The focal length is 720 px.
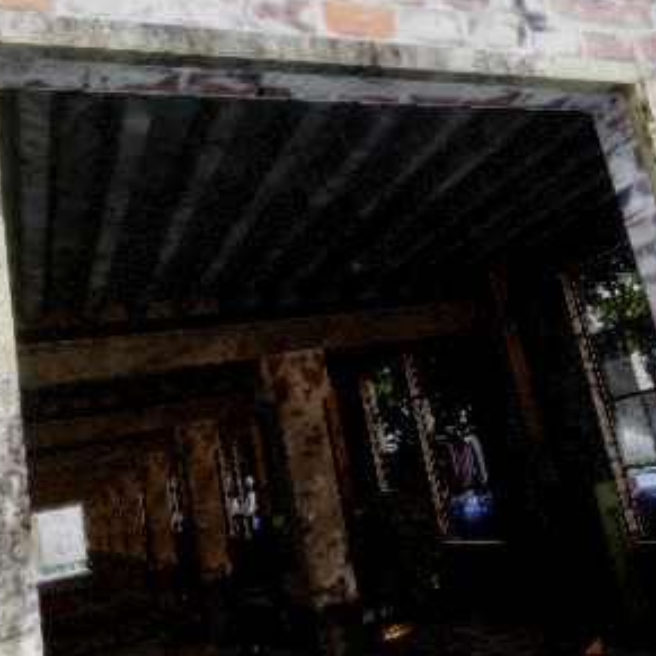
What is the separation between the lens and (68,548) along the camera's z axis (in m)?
62.6

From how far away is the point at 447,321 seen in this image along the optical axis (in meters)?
9.82

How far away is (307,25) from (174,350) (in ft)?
20.0

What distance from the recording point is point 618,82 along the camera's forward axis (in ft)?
10.7

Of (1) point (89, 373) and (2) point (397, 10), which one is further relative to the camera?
(1) point (89, 373)

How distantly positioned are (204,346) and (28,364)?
6.13 feet

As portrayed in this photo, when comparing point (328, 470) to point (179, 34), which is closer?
point (179, 34)

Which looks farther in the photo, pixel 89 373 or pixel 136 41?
pixel 89 373

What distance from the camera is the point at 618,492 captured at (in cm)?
811

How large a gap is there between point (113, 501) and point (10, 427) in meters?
30.2

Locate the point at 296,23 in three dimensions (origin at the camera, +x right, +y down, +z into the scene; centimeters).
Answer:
(-11, -116, 270)

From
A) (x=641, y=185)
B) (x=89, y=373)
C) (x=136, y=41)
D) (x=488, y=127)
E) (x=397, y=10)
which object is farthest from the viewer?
(x=89, y=373)

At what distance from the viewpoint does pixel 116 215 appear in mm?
5300

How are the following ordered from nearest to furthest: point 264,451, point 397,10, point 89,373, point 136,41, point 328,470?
point 136,41
point 397,10
point 89,373
point 328,470
point 264,451

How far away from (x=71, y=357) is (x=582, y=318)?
5.87 metres

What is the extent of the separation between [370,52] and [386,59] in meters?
0.07

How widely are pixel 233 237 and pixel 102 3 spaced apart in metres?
3.79

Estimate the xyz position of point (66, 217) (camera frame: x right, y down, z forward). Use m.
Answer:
(-1.98, -0.86, 5.58)

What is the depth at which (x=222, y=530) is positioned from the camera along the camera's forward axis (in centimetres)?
1390

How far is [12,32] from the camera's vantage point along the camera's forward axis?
229 centimetres

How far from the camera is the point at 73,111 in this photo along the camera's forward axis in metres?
4.17

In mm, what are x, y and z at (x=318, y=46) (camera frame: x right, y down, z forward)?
(-29, -1076, 2701)

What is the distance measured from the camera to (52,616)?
2313cm
